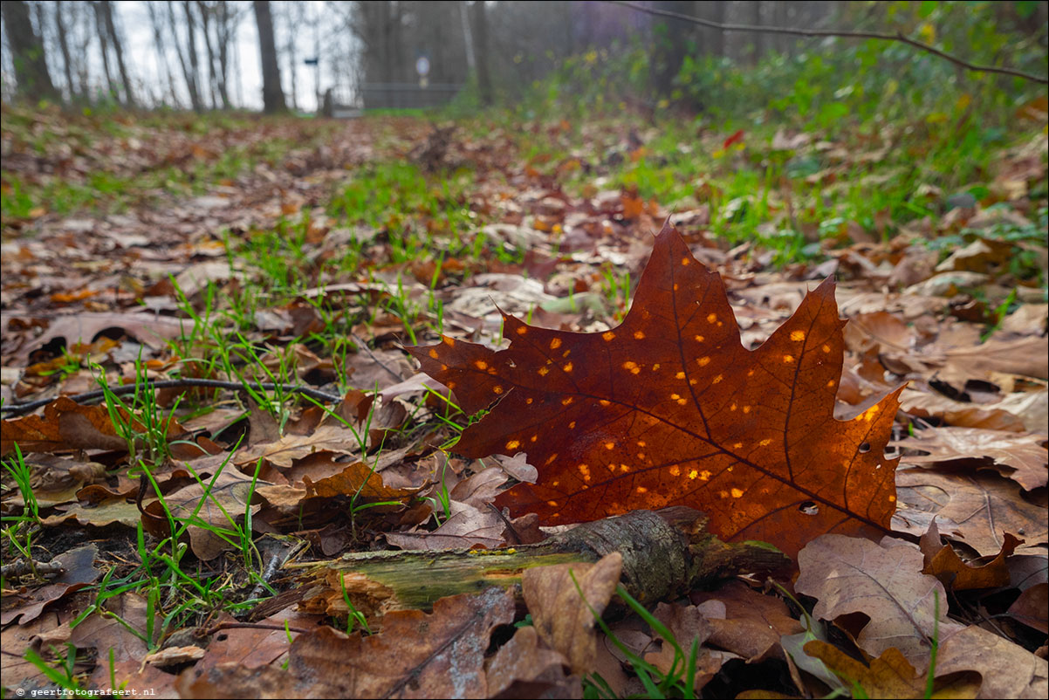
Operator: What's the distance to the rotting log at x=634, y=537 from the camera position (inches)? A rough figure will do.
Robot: 8 in
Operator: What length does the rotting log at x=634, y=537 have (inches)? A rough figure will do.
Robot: 5 in
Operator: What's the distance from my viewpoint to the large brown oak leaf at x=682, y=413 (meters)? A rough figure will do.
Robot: 0.22 m
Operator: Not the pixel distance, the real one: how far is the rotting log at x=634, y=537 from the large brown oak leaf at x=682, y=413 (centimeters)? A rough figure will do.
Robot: 4 cm
